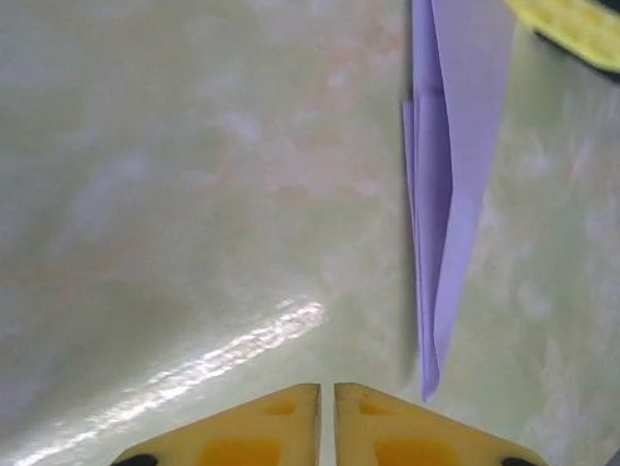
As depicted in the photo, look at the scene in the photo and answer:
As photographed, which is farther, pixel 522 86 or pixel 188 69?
pixel 522 86

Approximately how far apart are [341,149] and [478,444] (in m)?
0.091

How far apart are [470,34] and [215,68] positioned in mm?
93

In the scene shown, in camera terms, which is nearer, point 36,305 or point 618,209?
point 36,305

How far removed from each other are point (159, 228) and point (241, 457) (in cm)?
6.0

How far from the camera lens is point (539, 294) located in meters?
0.199

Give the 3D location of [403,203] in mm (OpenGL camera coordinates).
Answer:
(30, 10, -155)

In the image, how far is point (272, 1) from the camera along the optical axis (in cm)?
12.4

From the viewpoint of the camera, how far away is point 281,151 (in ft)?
0.428

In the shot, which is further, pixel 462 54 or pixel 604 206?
pixel 604 206

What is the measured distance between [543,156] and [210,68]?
0.454ft

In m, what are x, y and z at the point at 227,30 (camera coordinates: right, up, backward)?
(-0.020, 0.049, -0.119)

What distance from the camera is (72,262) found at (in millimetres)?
107

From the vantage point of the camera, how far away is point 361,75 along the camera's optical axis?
0.463 ft

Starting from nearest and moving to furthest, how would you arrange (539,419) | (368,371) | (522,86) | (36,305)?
1. (36,305)
2. (368,371)
3. (522,86)
4. (539,419)

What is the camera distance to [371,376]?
6.13 inches

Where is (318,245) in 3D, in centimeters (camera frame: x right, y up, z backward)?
(0.3, -0.3, -14.0)

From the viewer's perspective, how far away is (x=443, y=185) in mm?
162

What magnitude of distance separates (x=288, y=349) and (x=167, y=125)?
6.8 centimetres

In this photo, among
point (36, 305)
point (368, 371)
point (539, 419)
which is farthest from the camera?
point (539, 419)

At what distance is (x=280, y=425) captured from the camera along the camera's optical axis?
7.4cm

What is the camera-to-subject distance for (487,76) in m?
0.169

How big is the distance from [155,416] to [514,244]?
0.461 ft
